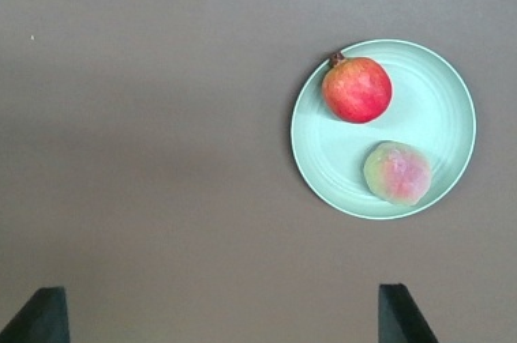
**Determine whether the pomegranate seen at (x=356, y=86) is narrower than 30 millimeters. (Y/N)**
N

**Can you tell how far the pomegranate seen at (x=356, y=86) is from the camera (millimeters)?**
Approximately 589 millimeters

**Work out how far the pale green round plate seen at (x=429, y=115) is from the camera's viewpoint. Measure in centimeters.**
Approximately 65.5 centimeters

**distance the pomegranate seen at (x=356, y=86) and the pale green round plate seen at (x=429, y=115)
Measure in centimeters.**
Approximately 12.7 centimeters

